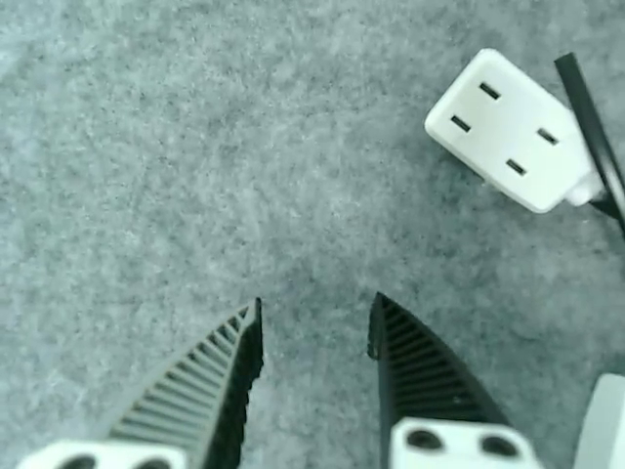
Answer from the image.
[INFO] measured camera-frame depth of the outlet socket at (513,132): 13.2 centimeters
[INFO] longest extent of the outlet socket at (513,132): 5.8 centimeters
